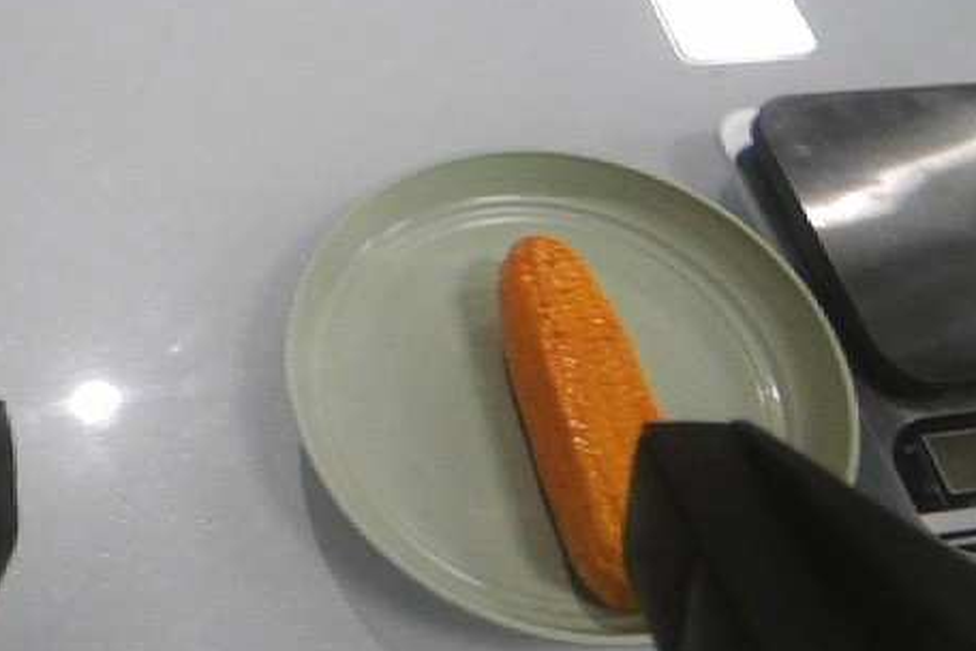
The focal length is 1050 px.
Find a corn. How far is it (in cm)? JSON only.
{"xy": [572, 380], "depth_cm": 34.1}
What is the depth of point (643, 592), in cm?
10.3
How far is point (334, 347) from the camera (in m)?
0.38
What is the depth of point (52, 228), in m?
0.42
